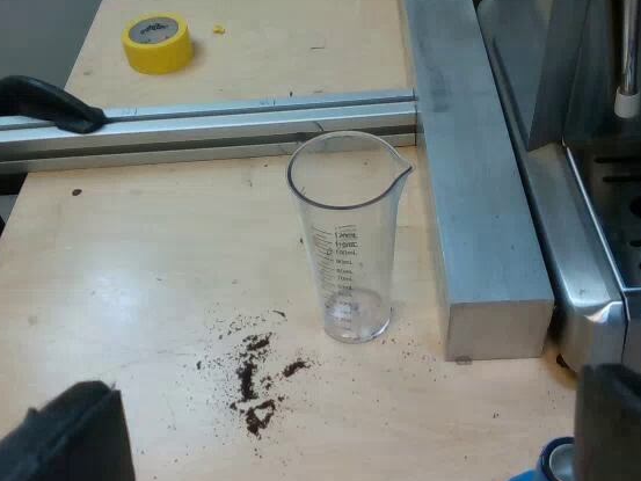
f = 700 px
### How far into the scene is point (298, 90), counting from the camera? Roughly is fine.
56 centimetres

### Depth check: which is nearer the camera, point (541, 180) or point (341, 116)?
point (541, 180)

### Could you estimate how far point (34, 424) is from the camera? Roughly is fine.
10 centimetres

